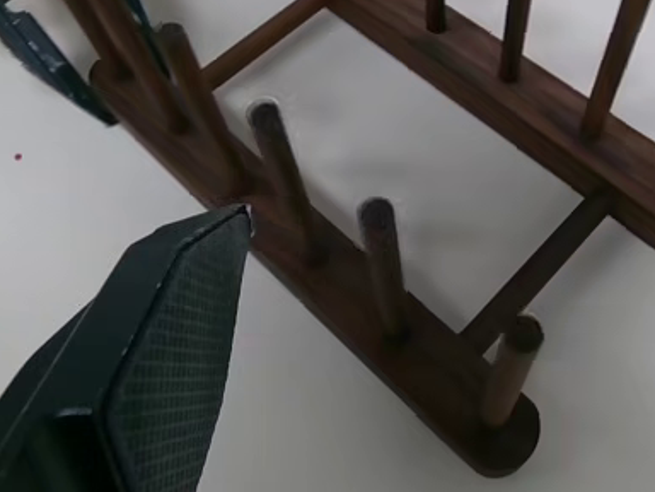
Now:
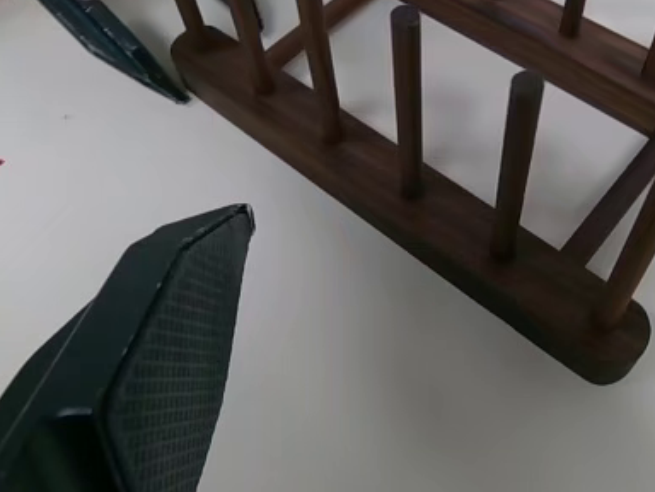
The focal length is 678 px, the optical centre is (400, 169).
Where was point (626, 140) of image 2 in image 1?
[559, 199]
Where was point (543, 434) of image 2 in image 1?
out of view
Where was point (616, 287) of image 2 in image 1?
[493, 398]
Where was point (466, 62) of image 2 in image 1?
[404, 97]
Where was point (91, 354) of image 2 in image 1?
on the gripper
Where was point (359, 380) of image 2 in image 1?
[236, 457]
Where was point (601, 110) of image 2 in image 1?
[537, 162]
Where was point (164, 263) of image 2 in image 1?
on the gripper
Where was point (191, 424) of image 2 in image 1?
on the gripper
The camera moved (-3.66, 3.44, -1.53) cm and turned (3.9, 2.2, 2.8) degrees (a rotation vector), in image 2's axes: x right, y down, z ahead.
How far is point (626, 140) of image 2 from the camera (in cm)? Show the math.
Same point in image 1: (559, 199)
Lens distortion: small
Without the rotation = (559, 199) rotated by (-3.9, -2.2, -2.8) degrees = (535, 238)
Parallax in y = 238 - 140 = 98 px
Pixels from centre = 238 - 169 = 69 px
Depth = (focal length * move down - pixels from centre * move ahead) / parallax = (678 * 3.44 - 69 * (-1.53)) / 98 = (2332.32 - (-105.57)) / 98 = 2437.89 / 98 = 24.9 cm
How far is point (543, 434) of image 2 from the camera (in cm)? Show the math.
Same point in image 1: out of view, so can't triangulate
Depth: about 18.6 cm
